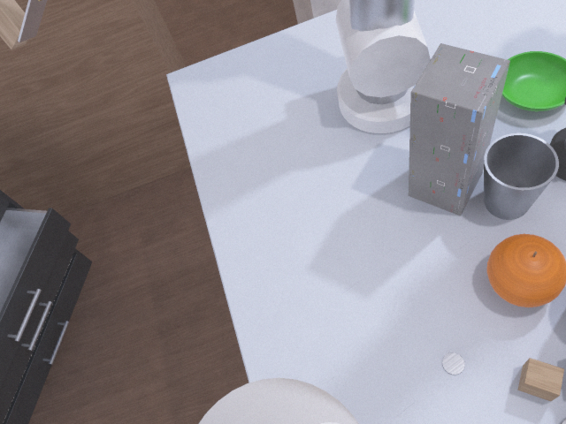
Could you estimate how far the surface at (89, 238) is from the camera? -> Roughly 1900 millimetres from the viewpoint.
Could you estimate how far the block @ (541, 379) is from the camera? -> Roughly 515 millimetres from the viewpoint.
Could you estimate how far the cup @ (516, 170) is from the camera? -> Roughly 640 millimetres from the viewpoint.
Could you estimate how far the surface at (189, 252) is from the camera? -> Roughly 1786 millimetres from the viewpoint.
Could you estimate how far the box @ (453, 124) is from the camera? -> Roughly 521 millimetres from the viewpoint.
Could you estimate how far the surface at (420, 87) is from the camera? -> Roughly 514 millimetres from the viewpoint.
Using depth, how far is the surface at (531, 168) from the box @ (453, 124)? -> It comes to 169 millimetres.
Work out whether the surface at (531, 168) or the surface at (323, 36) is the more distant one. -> The surface at (323, 36) is further away.
